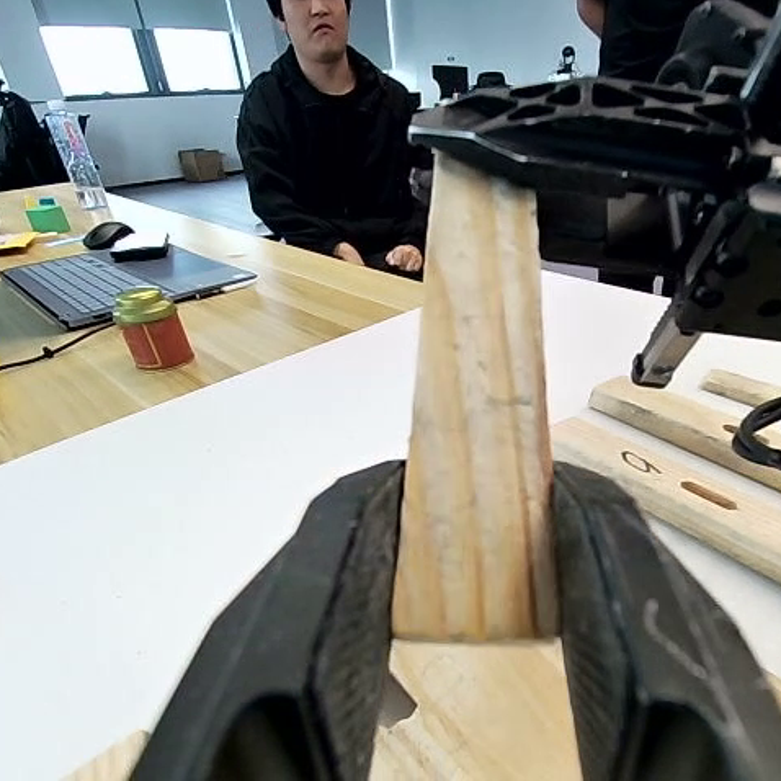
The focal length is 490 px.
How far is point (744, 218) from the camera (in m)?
0.120
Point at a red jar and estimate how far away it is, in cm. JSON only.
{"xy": [152, 329], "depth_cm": 47.8}
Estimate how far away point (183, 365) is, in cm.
50.3
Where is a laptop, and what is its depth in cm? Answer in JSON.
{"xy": [82, 281], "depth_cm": 68.8}
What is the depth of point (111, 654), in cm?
23.4
